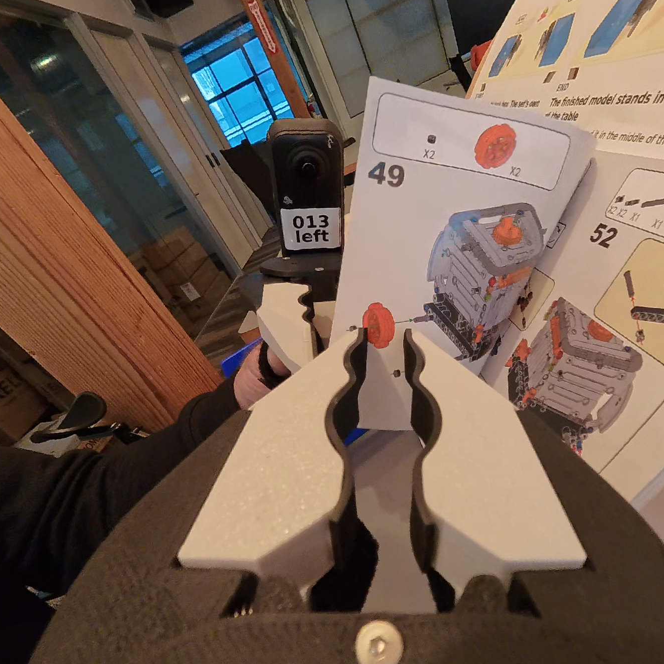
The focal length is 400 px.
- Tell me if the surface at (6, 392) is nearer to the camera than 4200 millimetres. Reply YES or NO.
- YES
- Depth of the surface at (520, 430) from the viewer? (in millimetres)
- 82 millimetres
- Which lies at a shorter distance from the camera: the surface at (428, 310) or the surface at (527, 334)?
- the surface at (428, 310)
